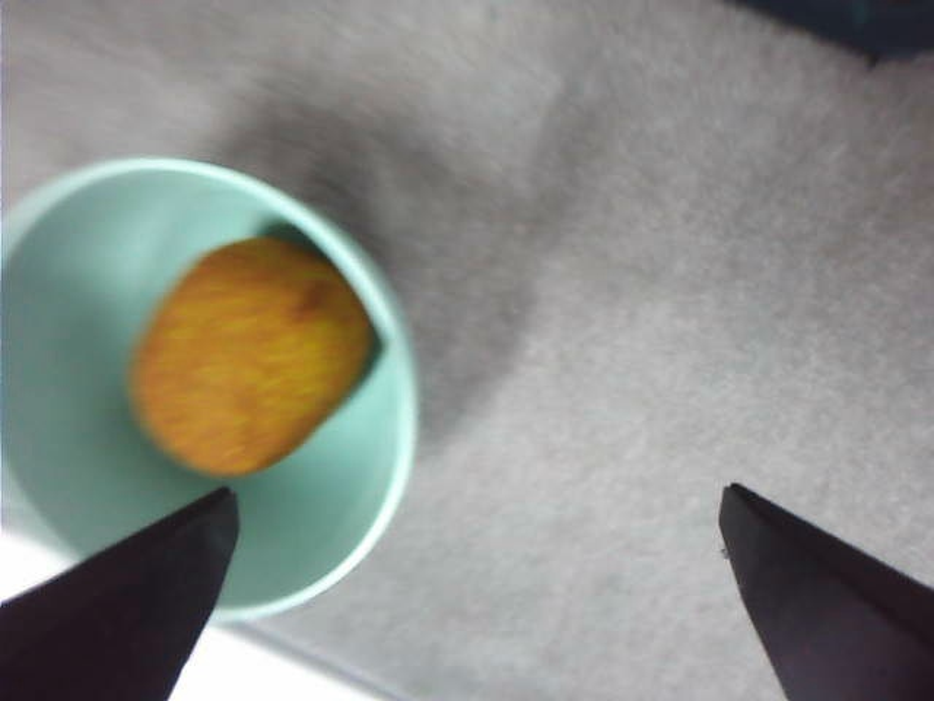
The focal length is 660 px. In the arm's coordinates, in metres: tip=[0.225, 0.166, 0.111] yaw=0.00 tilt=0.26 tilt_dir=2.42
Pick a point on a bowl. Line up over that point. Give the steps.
Bowl: pixel (102, 241)
Spot straight below the gripper: (535, 387)
Gap right in the picture: about -0.113 m
Gap up in the picture: about 0.044 m
Picture right, in the arm's axes = (cos(yaw), sin(yaw)) = (cos(0.00), sin(0.00)) = (1.000, 0.000)
Picture up, in the arm's axes = (-sin(yaw), cos(yaw)) = (0.000, 1.000)
Move = gap right * picture right + gap up * picture up = -0.113 * (1.000, 0.000) + 0.044 * (0.000, 1.000) = (-0.113, 0.044) m
New position = tip + move = (0.225, 0.166) + (-0.113, 0.044) = (0.112, 0.210) m
Distance to move = sqrt((-0.113)^2 + 0.044^2) = 0.121 m
Lined up to begin with (within 0.02 m)? 0.121 >= 0.02, so no
